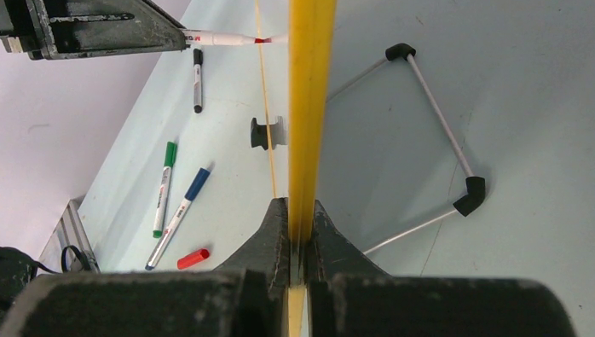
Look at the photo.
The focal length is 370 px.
Give me the range from the camera to the spot at (341, 173). I need it in mm. No need to be exact. Number only.

301

Need depth of the black marker near (197, 80) from the camera. I need it in mm. No need to be exact. Number only.

549

The black marker near (197, 80) is how far from the spot at (89, 66), in mm? No need to be exact. Number only.

317

which of the spot at (493, 191) and the spot at (392, 91) does the camera see from farther away

spot at (392, 91)

